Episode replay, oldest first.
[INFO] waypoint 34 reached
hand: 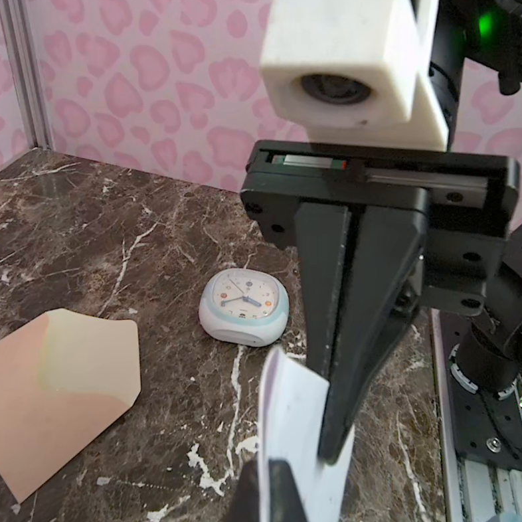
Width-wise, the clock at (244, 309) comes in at 10 centimetres.
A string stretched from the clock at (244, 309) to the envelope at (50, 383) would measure 21 centimetres.
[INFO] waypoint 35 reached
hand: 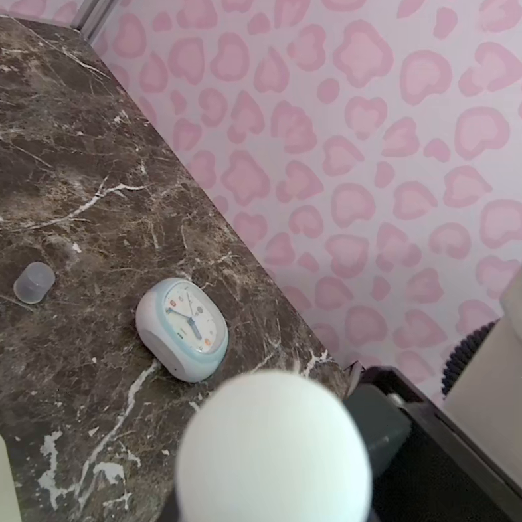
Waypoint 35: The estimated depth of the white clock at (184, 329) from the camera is 45 centimetres.
